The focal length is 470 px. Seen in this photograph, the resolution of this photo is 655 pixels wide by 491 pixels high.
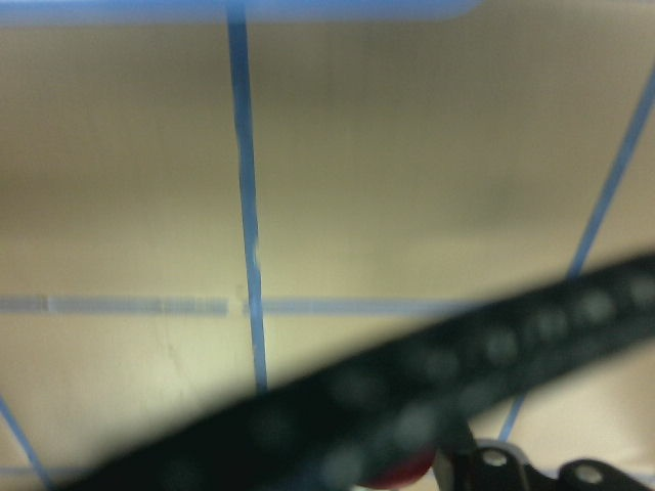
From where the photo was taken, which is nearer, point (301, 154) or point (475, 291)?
point (301, 154)

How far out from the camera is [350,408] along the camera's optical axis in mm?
109

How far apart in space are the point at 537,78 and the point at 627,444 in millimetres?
422

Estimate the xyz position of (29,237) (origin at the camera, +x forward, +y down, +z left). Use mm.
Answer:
(328, -5, 210)

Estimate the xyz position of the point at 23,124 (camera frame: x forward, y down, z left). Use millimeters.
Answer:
(282, -72, 185)

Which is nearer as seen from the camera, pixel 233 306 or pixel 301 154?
pixel 301 154

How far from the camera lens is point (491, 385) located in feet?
0.39

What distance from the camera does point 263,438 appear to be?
0.10 metres

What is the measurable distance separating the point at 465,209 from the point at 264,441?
253mm

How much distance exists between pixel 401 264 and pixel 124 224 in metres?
0.20

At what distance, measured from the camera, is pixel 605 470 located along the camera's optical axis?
0.10 meters

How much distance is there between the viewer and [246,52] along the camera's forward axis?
262 millimetres

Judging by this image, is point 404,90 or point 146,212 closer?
point 404,90

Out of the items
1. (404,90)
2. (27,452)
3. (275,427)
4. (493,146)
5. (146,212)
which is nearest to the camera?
(275,427)

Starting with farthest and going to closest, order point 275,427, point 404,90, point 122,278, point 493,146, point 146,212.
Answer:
point 122,278 > point 146,212 > point 493,146 > point 404,90 > point 275,427

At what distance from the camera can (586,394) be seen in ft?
1.46

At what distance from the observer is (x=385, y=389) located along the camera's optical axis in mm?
112

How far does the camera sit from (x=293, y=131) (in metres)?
0.29

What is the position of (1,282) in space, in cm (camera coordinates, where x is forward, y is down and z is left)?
(35.0, 2.8, 24.5)

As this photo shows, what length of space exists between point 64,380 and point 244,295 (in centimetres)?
19.2

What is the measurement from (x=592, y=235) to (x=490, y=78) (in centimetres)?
14.5

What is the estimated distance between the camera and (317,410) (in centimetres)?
10.9

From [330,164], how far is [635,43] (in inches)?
7.32
